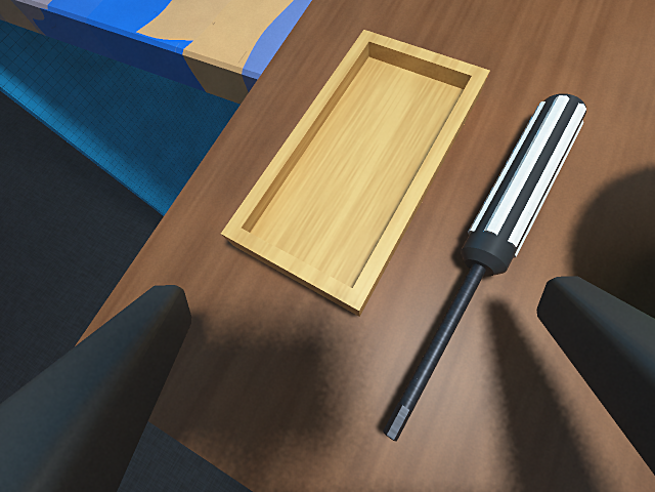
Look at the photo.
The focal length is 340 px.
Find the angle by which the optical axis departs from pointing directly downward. Around 21°.
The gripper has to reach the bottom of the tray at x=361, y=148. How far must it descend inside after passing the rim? Around 0.8 cm.
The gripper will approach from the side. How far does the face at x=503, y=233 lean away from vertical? Around 83°.
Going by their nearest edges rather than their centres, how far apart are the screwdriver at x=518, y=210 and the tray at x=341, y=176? Around 2.0 cm.
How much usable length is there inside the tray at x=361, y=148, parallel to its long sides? Around 10.1 cm.
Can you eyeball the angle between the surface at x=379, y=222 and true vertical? Around 90°.
